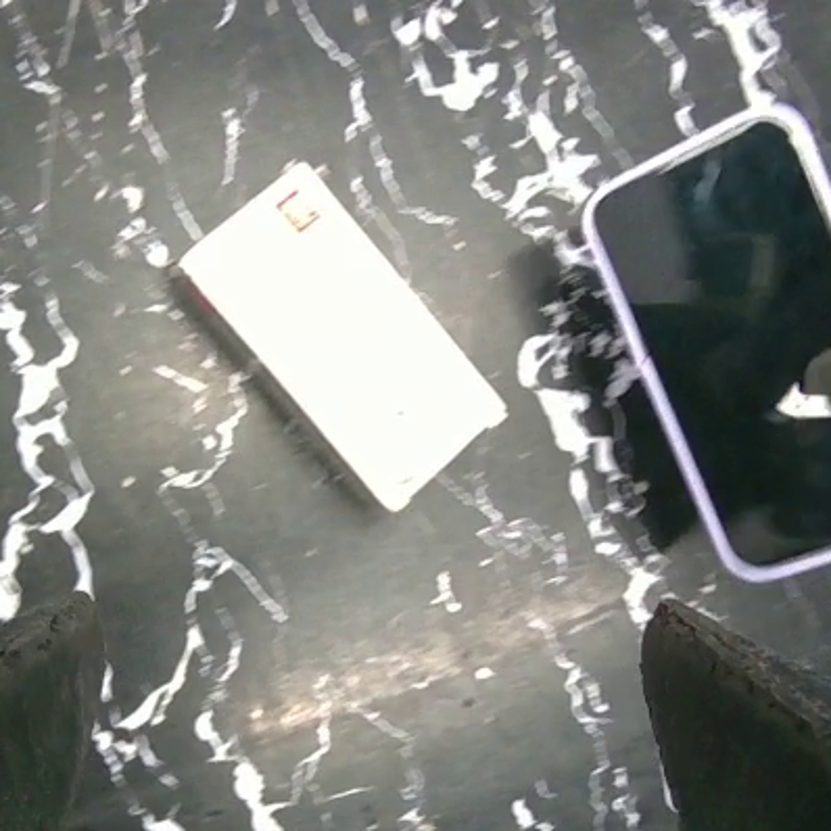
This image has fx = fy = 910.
The phone @ (717, 230) is at a depth of 30.3 centimeters.
The white box is at a depth of 30.1 centimeters.
The real-world width of the white box is close to 5.8 centimeters.
Taking its longest dimension, the white box measures about 10.9 centimeters.
